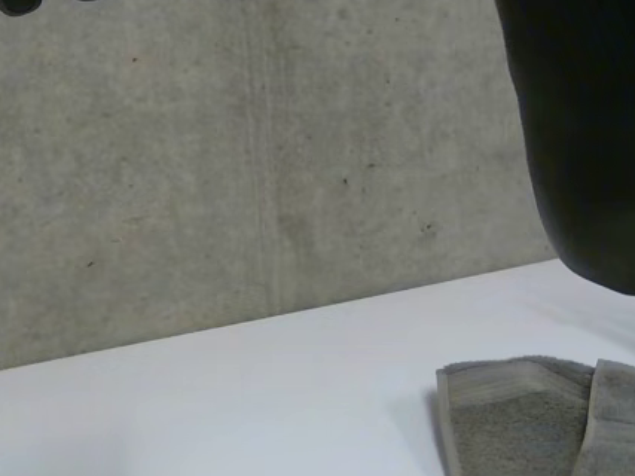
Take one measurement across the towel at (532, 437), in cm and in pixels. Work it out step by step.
Actual size ≈ 9.3 cm
Edge pixels: (442, 437), (582, 437)
Size in pixels = 582 - 442 = 140 px
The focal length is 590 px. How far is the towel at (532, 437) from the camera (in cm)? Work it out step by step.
Distance = focal length · actual size / size in pixels = 590 · 9.3 / 140 = 39.2 cm
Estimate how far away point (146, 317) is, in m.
0.671
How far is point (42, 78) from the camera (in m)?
0.609
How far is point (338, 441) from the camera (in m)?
0.456
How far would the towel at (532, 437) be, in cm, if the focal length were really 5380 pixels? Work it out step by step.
Distance = focal length · actual size / size in pixels = 5380 · 9.3 / 140 = 357.4 cm
